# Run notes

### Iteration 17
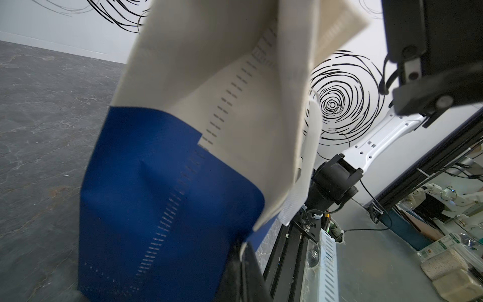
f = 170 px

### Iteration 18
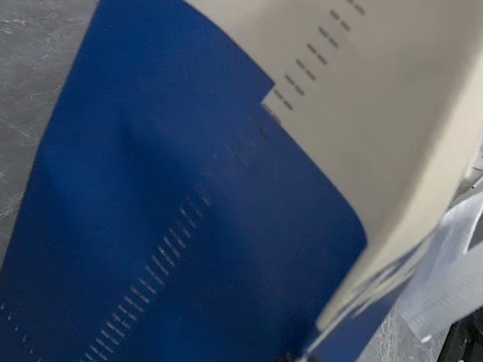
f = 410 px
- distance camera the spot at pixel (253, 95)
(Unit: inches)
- 3.7 inches, roughly.
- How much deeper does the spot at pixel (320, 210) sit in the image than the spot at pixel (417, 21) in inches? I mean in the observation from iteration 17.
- Around 11.9 inches deeper.
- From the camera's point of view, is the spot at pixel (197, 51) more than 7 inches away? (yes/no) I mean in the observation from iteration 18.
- no
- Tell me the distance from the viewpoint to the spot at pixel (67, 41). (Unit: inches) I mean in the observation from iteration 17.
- Close to 19.1 inches.
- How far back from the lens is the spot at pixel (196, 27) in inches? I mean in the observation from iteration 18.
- Depth: 3.8 inches.
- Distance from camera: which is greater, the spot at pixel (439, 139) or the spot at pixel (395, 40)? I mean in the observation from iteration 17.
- The spot at pixel (439, 139) is the farther one.
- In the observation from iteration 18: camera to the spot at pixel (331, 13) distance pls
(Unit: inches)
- Roughly 3.2 inches.
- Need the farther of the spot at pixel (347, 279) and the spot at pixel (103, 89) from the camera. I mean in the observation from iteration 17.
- It's the spot at pixel (103, 89).
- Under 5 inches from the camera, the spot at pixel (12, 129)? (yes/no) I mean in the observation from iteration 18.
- no
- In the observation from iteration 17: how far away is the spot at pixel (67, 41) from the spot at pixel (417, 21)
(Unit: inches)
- About 29.6 inches.
